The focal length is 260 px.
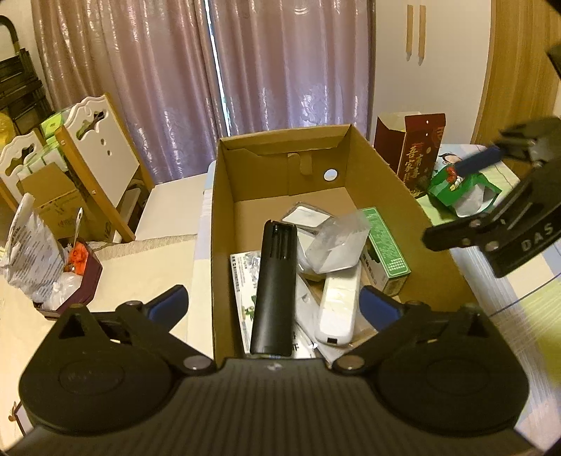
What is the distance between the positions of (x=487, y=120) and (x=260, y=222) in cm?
73.5

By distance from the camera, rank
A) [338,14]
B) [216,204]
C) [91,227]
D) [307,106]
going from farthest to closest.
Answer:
[307,106]
[338,14]
[91,227]
[216,204]

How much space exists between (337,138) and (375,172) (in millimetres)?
92

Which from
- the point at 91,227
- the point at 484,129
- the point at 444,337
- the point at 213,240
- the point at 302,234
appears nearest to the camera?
the point at 444,337

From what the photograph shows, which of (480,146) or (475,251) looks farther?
(480,146)

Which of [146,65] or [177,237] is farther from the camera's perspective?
[146,65]

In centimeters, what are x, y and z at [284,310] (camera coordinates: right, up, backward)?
(0.9, -8.4, -24.2)

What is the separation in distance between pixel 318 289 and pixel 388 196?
145 millimetres

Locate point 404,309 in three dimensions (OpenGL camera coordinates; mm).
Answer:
(52, -35, -92)

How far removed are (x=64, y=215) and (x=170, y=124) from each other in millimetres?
782

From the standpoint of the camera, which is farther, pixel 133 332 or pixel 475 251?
pixel 475 251

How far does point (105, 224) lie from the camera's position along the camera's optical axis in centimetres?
79.9

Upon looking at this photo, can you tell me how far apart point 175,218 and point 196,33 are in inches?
34.58

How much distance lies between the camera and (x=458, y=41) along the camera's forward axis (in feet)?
1.638

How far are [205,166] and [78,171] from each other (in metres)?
0.889

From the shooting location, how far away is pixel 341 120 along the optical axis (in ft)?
4.500

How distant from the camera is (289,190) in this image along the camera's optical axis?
44.7 cm

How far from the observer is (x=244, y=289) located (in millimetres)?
272

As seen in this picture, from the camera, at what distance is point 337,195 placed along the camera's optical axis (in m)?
0.447

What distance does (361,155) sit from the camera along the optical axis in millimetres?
363

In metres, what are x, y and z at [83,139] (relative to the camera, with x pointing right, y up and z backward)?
(-0.627, 0.273, -0.653)

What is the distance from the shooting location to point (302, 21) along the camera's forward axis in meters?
0.985

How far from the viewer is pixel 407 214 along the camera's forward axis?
0.262m
